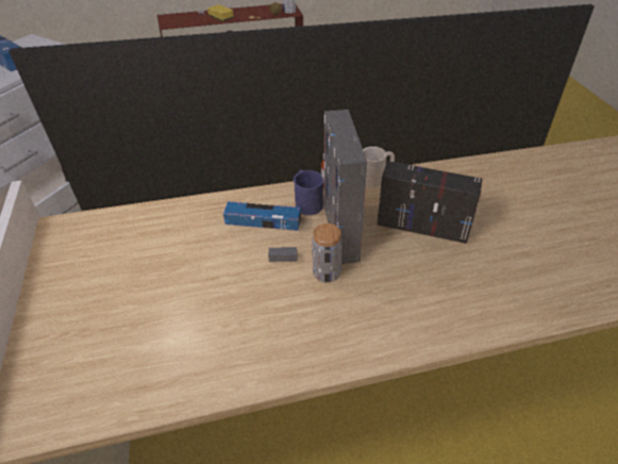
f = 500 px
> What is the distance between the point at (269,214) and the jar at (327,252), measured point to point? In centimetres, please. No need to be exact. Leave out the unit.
24
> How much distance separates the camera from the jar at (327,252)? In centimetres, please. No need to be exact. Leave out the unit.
102
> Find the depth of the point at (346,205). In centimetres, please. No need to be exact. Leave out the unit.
101
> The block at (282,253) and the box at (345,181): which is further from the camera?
block
